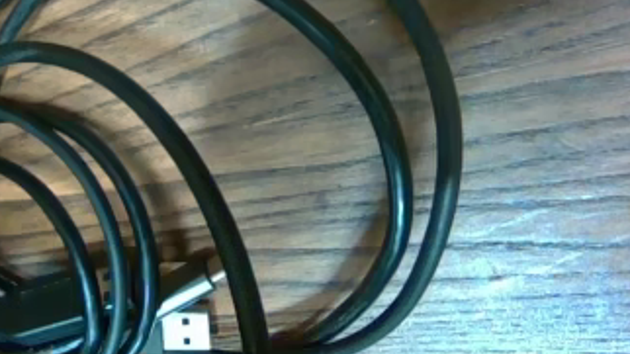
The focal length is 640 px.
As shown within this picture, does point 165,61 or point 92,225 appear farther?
point 92,225

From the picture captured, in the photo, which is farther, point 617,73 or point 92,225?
point 92,225

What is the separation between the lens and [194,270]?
164 millimetres

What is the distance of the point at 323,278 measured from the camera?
16.3 centimetres

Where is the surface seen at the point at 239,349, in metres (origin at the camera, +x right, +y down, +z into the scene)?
(-0.022, 0.048, 0.179)

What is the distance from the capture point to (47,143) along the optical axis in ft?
0.495

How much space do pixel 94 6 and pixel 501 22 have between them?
89mm

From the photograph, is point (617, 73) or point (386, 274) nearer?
point (617, 73)

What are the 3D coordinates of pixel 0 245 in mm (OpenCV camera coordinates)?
(-96, 21, 183)

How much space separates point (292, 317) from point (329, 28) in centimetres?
7.9

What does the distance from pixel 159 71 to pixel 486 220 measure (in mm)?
81

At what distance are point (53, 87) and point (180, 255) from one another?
0.056 metres

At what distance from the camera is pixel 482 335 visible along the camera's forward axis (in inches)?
6.31

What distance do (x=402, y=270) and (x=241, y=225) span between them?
40mm

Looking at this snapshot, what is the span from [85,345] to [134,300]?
0.67 inches

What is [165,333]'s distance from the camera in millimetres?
168

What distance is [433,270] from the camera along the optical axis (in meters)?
0.148

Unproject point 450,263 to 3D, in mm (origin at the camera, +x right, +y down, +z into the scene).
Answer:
(30, 20, 153)

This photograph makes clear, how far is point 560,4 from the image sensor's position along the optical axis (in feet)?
0.410

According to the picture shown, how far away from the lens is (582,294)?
0.493 feet

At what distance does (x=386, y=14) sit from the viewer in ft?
0.432
